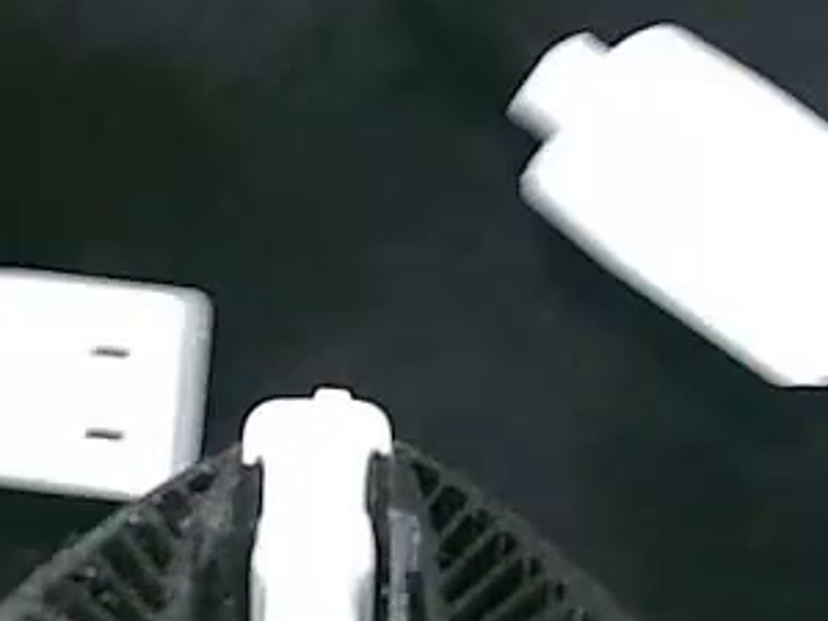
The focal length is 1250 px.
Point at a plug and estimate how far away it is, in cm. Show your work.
Location: (318, 594)
Edges: (250, 580), (374, 574)
Span in the image = sqrt((374 - 250)**2 + (580 - 574)**2) = 124 px
True span ~ 1.2 cm
Depth = focal length * true span / span in the image = 1250 * 1.2 / 124 = 12.1 cm
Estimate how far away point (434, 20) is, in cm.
18.9
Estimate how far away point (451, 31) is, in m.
0.189
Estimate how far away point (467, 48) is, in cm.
18.9
